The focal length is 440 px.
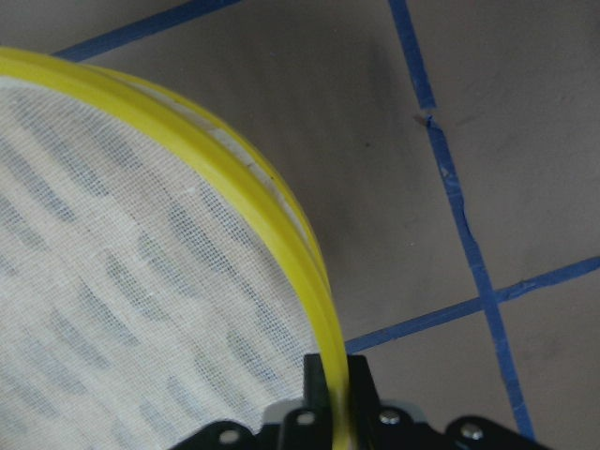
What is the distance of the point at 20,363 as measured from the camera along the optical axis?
6.61 inches

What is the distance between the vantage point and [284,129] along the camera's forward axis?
0.273 metres

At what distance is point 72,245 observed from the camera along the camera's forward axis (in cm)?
15.4

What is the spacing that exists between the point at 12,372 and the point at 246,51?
20.6 centimetres

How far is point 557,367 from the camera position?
301 mm

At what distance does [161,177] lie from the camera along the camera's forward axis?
14.4 centimetres

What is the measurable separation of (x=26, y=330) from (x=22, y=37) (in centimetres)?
19.5

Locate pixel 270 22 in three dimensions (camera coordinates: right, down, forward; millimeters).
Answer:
(-19, -122, 263)

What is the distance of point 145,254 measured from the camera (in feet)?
0.504

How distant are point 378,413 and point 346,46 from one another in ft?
0.716

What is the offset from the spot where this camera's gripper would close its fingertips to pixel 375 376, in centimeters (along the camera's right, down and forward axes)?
(3.9, 4.7, 14.2)

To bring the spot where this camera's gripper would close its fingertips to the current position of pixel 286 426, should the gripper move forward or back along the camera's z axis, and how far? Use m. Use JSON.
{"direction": "back", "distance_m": 0.049}

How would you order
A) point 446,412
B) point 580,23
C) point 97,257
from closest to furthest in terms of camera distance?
1. point 97,257
2. point 580,23
3. point 446,412

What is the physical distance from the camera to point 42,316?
16.1 centimetres

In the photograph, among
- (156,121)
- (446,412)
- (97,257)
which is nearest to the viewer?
(156,121)

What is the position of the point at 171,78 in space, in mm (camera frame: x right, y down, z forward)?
(-80, -90, 268)

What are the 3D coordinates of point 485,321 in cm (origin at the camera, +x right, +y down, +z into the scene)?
(12.4, 6.5, 29.5)

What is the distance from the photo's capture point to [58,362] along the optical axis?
0.167 meters

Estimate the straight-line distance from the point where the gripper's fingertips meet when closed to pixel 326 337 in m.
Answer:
0.044

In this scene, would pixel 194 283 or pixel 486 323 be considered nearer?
pixel 194 283

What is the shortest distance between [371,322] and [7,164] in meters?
0.226

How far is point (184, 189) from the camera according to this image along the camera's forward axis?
14.5 cm

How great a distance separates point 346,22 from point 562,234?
193 mm

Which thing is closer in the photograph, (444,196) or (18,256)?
(18,256)

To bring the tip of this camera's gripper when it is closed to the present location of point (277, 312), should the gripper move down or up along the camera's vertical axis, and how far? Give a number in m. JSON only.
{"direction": "up", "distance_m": 0.027}

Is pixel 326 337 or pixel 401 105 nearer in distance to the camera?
pixel 326 337

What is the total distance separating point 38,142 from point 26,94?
0.050 ft
